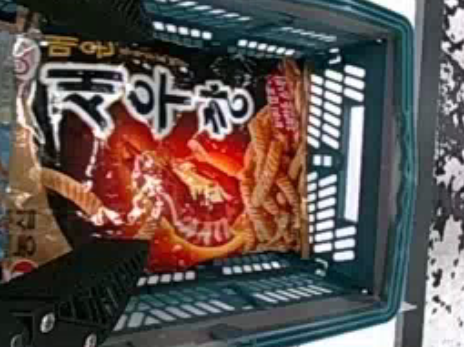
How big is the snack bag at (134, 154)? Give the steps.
True span: about 19.3 cm
Edge pixels: (15, 149), (304, 162)
Span in pixels = sqrt((304 - 15)^2 + (162 - 149)^2) = 289 px
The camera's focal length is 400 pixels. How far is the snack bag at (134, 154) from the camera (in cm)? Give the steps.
Distance = focal length * true span / span in pixels = 400 * 19.3 / 289 = 26.7 cm
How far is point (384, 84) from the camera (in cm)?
27.3
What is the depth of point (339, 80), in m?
0.320
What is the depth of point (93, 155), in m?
0.233
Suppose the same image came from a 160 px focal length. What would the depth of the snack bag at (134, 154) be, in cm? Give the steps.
Distance = focal length * true span / span in pixels = 160 * 19.3 / 289 = 10.7 cm
